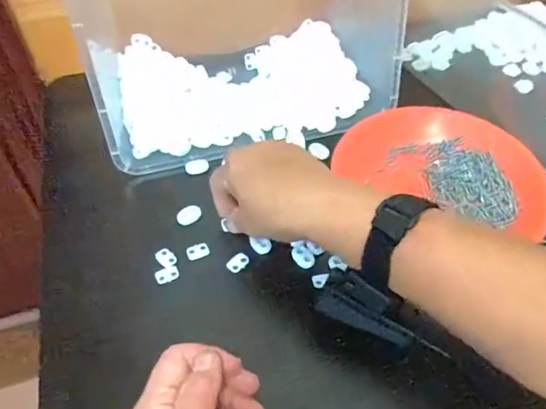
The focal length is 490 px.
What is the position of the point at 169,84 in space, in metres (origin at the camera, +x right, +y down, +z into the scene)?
(-0.112, -0.131, 0.533)

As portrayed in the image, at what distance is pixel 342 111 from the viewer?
52.6 centimetres

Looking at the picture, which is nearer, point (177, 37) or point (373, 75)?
point (373, 75)

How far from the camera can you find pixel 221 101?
53.6 cm

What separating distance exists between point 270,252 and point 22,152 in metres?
0.396

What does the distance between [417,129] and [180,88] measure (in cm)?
25.7

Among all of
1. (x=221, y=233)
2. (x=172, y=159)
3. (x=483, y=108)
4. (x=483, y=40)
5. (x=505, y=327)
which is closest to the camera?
(x=505, y=327)

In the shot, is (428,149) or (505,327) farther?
(428,149)

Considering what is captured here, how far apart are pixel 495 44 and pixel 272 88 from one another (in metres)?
0.305

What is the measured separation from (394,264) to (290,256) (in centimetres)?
12.6

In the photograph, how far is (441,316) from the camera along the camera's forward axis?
298 mm

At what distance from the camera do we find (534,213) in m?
0.422

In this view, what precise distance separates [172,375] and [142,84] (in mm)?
336

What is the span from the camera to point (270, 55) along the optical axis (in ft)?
1.912

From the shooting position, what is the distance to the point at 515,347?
273 mm

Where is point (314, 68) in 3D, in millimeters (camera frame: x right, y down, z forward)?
(48, -159, 570)

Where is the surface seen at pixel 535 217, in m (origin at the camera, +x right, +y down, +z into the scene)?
(0.228, 0.012, 0.419)

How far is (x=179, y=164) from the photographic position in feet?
1.598

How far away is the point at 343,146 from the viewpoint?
0.480 metres

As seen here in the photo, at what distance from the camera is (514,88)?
56.4 centimetres

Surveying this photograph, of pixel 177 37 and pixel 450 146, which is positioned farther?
pixel 177 37

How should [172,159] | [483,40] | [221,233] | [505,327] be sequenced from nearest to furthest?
[505,327], [221,233], [172,159], [483,40]

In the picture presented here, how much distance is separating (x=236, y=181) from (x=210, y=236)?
0.275 ft
